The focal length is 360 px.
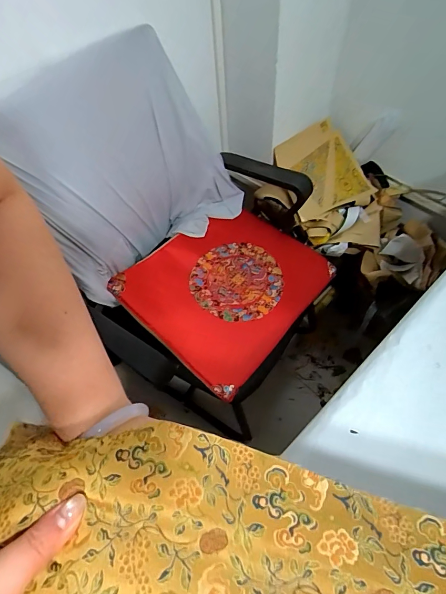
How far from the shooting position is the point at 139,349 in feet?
2.184

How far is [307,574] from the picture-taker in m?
0.204

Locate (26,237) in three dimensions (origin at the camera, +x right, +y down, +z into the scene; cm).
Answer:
(-16.8, -5.1, 30.6)

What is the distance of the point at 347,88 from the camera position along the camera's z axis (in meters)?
0.874

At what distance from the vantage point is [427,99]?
0.856 m

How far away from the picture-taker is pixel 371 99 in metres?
0.900

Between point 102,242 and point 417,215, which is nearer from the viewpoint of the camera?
point 102,242

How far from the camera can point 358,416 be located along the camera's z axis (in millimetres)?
423

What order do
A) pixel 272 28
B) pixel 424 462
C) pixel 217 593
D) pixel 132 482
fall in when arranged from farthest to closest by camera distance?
pixel 272 28
pixel 424 462
pixel 132 482
pixel 217 593

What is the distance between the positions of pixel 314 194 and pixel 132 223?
49.9cm

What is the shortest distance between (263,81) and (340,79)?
0.188 meters

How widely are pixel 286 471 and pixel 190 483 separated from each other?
0.211 ft

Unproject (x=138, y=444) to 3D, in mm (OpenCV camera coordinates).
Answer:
(-58, 101, 245)

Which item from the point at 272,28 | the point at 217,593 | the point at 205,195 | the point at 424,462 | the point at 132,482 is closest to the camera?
the point at 217,593

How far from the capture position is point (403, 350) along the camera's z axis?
45.8 cm

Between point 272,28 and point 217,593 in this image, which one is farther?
point 272,28

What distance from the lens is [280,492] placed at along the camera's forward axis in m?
0.230

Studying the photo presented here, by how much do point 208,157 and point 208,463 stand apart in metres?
0.797

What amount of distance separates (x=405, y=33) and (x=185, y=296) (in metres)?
0.661

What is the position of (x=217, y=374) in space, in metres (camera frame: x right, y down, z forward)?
(-0.012, 0.162, 0.750)

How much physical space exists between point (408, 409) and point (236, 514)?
0.941 ft

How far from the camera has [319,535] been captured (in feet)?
0.702
